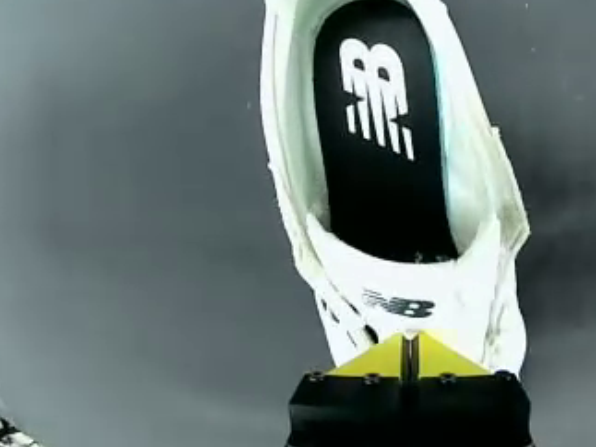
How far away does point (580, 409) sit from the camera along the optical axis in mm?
205

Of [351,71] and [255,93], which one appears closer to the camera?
[351,71]

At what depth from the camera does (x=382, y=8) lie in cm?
15.4

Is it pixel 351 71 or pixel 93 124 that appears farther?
pixel 93 124

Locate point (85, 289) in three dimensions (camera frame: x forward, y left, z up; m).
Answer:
(0.308, 0.195, -0.060)

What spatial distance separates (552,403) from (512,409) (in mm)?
216

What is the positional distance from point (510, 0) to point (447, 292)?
179 mm

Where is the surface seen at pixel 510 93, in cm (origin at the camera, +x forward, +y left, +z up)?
(18.3, -11.5, 7.3)

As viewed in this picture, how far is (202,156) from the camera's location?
24.6 cm

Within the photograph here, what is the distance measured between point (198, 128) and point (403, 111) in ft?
0.454

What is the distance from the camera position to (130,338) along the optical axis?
0.302 metres

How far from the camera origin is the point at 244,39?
0.733 feet

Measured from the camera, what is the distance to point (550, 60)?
17.2cm

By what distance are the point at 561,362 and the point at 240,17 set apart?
0.310 meters

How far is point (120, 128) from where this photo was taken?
0.264 meters

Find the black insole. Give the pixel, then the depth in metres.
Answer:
(381,133), 0.172 metres

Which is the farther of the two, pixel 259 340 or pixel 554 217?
pixel 259 340

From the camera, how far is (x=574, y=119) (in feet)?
0.570
